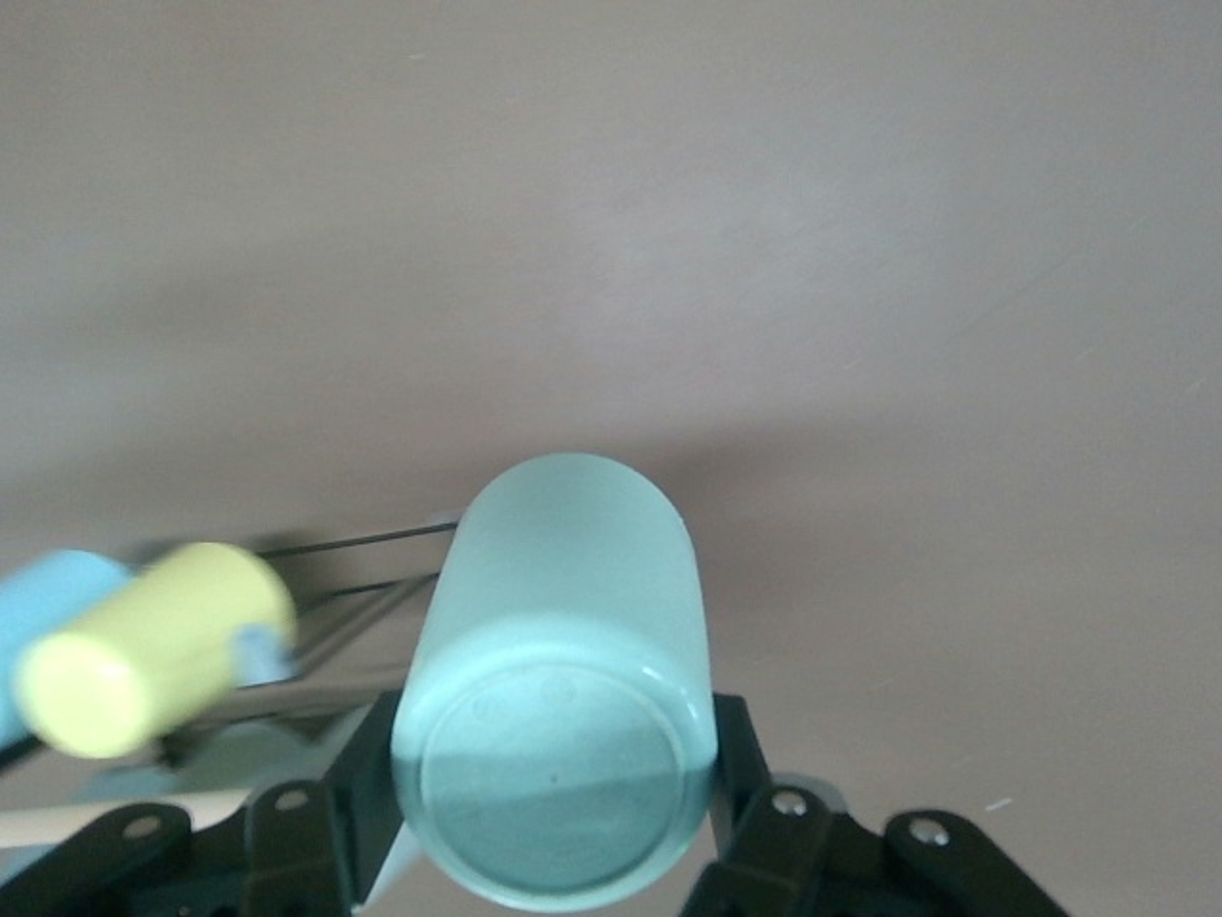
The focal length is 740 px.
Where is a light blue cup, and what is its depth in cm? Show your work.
Location: (554, 746)
Edge pixels: (407, 682), (709, 682)
Span in the image = 709 - 407 = 302 px
True span: about 5.1 cm
Distance = focal length * true span / span in the image = 740 * 5.1 / 302 = 12.5 cm
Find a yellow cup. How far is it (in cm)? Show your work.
Location: (146, 660)
Edge pixels: (114, 593), (195, 713)
Span in the image = sqrt((195 - 114)^2 + (713 - 593)^2) = 145 px
True span: about 6.3 cm
Distance = focal length * true span / span in the image = 740 * 6.3 / 145 = 32.2 cm
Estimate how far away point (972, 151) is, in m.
0.372
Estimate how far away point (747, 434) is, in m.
0.408
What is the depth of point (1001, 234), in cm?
37.7
